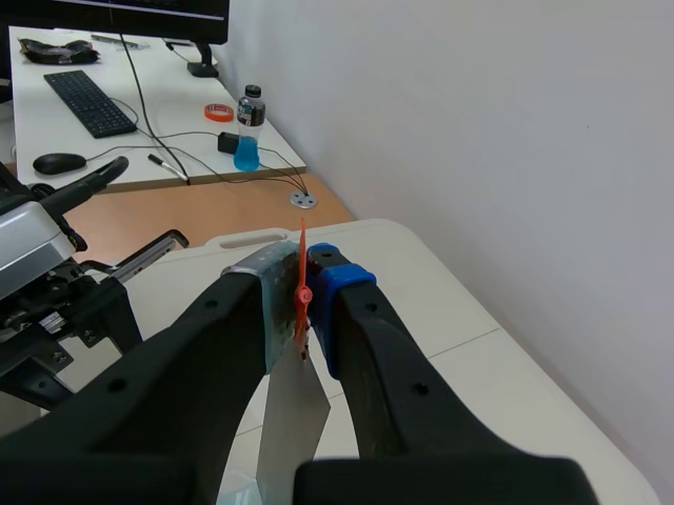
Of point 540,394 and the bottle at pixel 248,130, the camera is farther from the bottle at pixel 248,130.
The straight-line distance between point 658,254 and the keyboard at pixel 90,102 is 54.8 inches.
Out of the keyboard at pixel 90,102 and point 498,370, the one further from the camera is the keyboard at pixel 90,102.
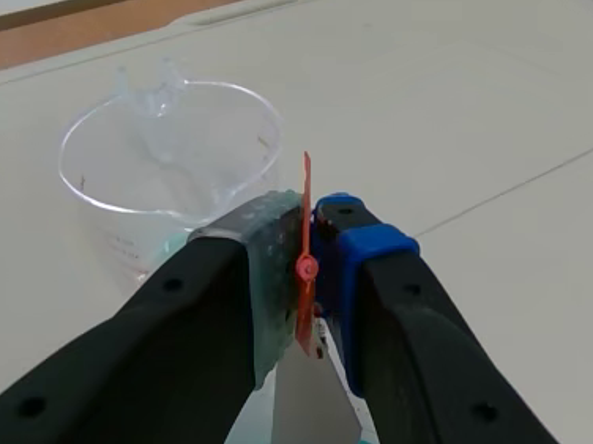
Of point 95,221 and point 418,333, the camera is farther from point 95,221.
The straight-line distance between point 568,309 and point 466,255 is 2.4 inches.
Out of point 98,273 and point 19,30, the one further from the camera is point 19,30.
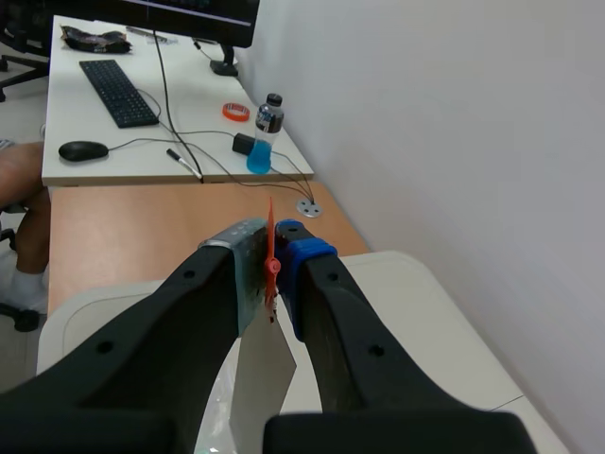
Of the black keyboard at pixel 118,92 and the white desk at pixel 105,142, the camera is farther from the black keyboard.
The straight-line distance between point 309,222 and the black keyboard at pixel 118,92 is 28.8 inches.
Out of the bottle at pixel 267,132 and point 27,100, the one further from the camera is point 27,100.
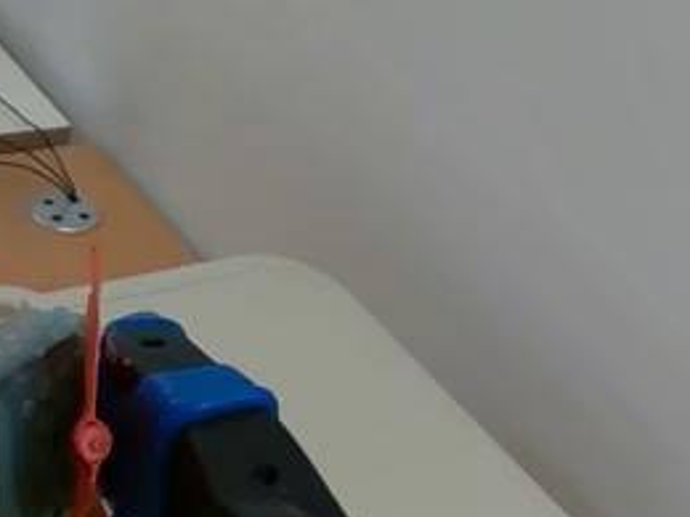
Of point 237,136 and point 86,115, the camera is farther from point 86,115.
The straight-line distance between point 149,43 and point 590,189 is 21.1 inches.
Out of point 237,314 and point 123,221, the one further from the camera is point 123,221.
